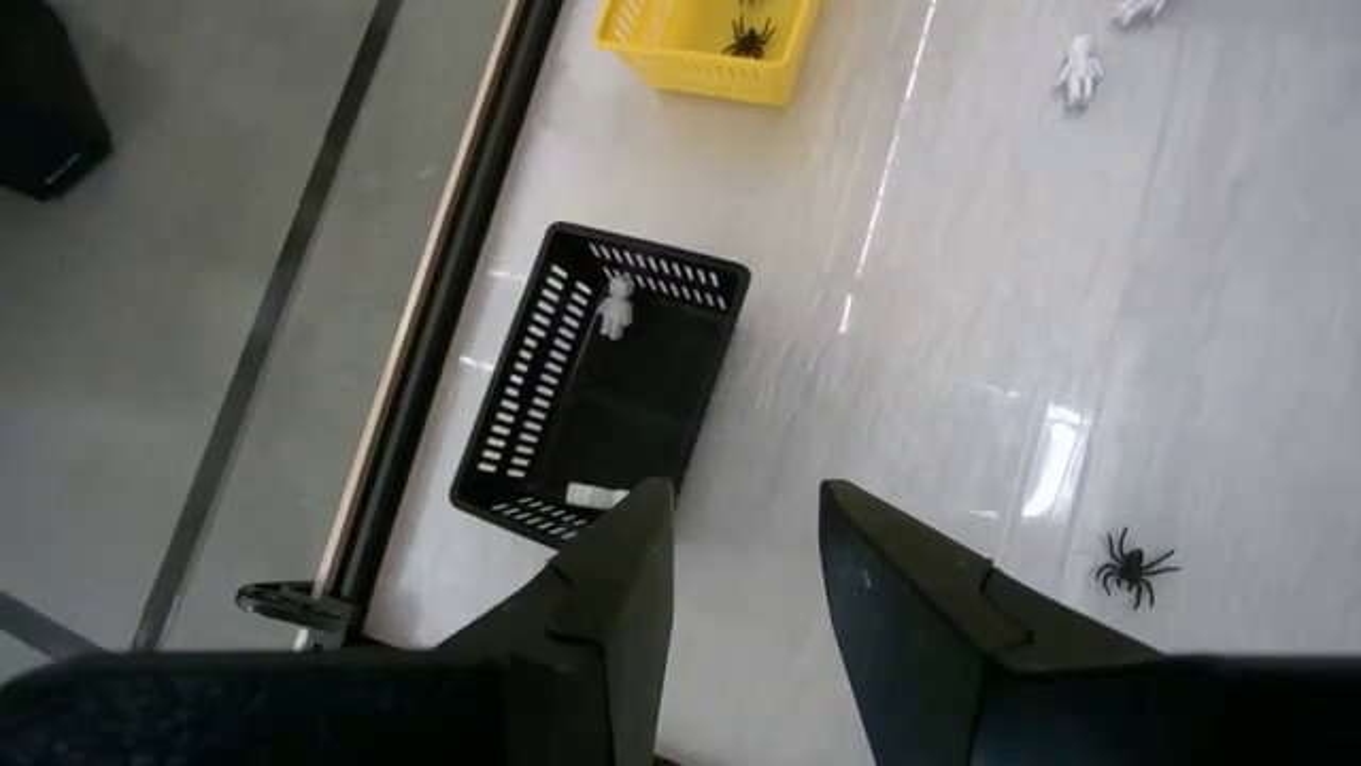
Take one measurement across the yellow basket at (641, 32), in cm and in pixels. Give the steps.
True size ~ 10.2 cm
Opposite edges: (615, 53), (802, 53)
Apparent size = 802 - 615 = 187 px
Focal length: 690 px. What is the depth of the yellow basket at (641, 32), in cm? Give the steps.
Distance = focal length * true size / apparent size = 690 * 10.2 / 187 = 37.6 cm
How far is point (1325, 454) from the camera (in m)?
0.295
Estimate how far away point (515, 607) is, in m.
0.066
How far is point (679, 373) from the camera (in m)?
0.375
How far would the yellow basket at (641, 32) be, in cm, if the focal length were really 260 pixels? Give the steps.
Distance = focal length * true size / apparent size = 260 * 10.2 / 187 = 14.2 cm
